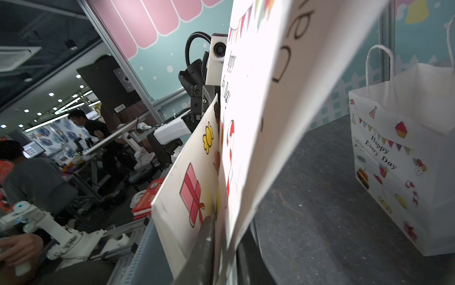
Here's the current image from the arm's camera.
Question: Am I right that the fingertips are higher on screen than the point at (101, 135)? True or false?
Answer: False.

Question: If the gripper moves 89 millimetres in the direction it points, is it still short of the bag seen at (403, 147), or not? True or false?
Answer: true

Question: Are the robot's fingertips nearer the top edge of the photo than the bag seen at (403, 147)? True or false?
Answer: False.

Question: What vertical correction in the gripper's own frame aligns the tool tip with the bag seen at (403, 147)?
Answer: You'd move 5 centimetres down.

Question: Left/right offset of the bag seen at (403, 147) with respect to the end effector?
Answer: Should be 30 centimetres to the right.

